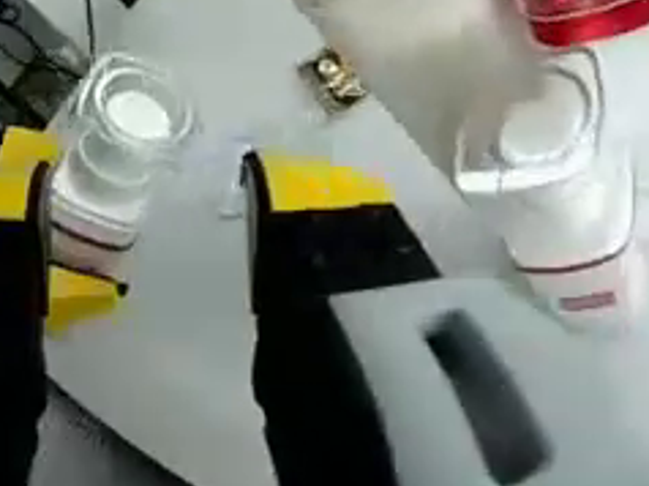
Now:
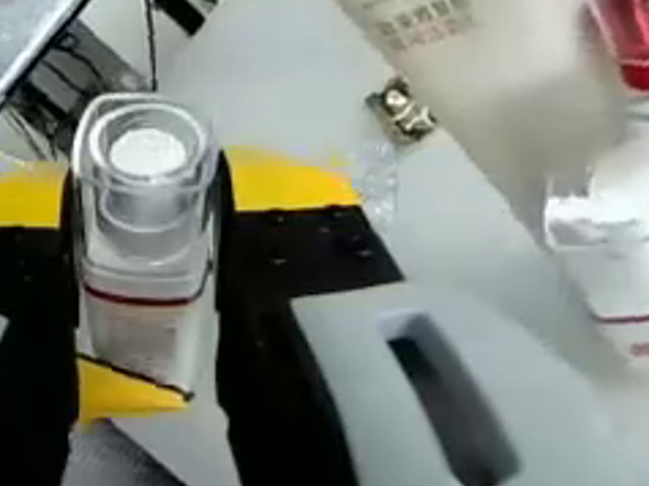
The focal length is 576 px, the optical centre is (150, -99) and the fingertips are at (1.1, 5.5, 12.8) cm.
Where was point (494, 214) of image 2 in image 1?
[419, 169]
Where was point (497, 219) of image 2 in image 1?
[422, 173]
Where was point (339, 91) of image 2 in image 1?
[271, 60]
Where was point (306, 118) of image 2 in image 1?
[240, 87]
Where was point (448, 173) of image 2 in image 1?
[380, 137]
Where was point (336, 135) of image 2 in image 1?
[271, 104]
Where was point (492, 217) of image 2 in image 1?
[417, 172]
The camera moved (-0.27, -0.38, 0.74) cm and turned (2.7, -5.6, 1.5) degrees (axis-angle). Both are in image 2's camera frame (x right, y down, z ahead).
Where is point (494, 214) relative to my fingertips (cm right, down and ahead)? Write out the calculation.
Same point in image 1: (419, 169)
Lens distortion: too large to triangulate
Depth by eye ≈ 17.7 cm
Right of the camera ≈ 14.0 cm
Down from the camera ≈ 12.7 cm
Offset = (right, down, depth) - fingertips = (14.0, 12.7, 17.7) - (1.1, 5.5, 12.8) = (12.9, 7.2, 4.9) cm
Is that point where the fingertips would close? no
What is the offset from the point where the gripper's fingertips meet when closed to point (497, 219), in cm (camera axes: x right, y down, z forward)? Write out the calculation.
Same point in image 1: (422, 173)
Lens distortion: too large to triangulate
Depth by eye ≈ 17.4 cm
Right of the camera ≈ 14.0 cm
Down from the camera ≈ 12.8 cm
Offset = (right, down, depth) - fingertips = (14.0, 12.8, 17.4) - (1.1, 5.5, 12.8) = (12.9, 7.3, 4.6) cm
Is that point where the fingertips would close? no
